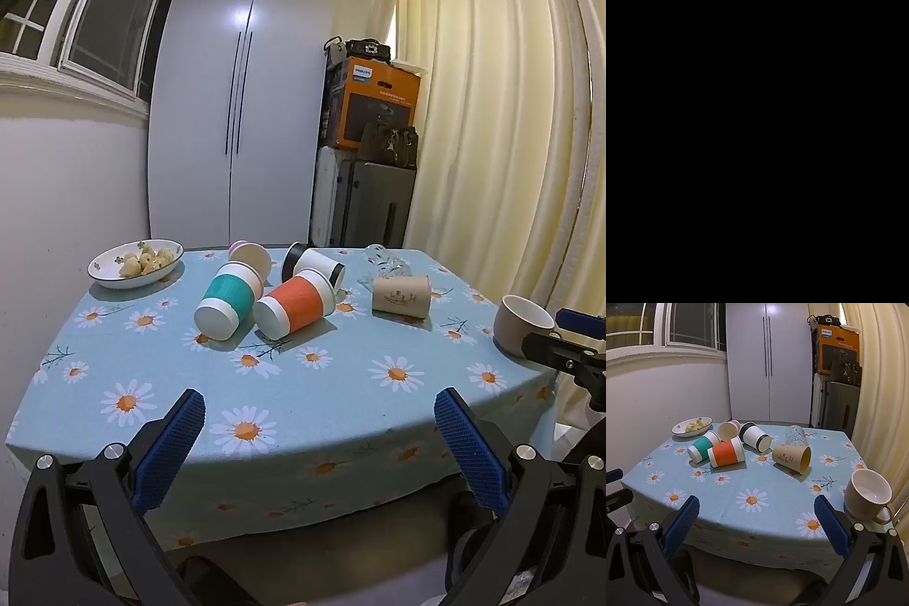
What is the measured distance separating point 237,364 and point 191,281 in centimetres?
23.7

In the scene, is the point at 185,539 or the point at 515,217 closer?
the point at 185,539

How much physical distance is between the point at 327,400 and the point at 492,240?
3.549ft

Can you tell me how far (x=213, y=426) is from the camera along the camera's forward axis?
0.242m

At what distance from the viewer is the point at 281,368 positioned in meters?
0.320

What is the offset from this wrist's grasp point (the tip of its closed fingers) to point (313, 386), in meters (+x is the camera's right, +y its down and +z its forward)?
(0.003, 0.050, 0.171)

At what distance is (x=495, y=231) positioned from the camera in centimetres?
94.4

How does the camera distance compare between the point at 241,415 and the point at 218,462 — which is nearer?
the point at 218,462

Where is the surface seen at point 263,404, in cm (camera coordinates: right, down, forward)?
(-4.0, 10.0, 27.2)

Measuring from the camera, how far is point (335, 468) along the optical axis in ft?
0.846

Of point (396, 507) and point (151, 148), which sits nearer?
point (396, 507)

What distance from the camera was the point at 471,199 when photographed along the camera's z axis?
41.29 inches

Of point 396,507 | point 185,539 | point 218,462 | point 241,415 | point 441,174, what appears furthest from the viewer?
point 441,174

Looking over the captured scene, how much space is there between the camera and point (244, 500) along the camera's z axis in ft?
0.835

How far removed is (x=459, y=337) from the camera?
1.298ft

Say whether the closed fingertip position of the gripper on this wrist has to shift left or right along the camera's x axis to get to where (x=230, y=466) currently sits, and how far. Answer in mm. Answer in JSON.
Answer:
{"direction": "left", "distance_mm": 73}

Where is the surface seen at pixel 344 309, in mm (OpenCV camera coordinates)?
(64, 10, 443)

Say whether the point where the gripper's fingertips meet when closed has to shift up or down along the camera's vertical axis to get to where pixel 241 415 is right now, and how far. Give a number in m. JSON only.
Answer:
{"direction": "down", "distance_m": 0.068}

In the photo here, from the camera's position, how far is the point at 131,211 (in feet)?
4.121

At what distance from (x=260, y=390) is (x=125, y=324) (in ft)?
0.773

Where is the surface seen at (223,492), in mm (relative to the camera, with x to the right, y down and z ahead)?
(-83, 185, 234)

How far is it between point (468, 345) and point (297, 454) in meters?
0.304

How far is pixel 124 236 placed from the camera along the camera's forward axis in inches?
47.68

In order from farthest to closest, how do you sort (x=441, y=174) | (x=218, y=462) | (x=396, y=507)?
(x=441, y=174) > (x=396, y=507) > (x=218, y=462)

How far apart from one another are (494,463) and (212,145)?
5.712ft

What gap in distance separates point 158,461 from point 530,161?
1.198 meters

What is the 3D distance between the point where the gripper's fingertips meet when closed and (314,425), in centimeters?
14.6
